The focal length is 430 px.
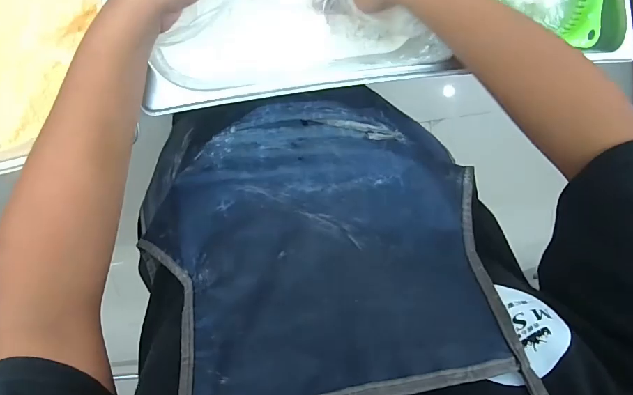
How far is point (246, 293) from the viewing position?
0.853 feet

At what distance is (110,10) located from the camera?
0.243 m

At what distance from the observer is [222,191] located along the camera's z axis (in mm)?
334

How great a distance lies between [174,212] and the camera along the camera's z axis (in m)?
0.343

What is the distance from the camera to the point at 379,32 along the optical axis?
1.570 ft

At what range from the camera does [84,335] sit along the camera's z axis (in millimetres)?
243

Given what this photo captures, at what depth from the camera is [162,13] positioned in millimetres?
263

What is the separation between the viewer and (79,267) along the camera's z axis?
0.817 feet

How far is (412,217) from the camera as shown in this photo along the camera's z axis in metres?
0.309
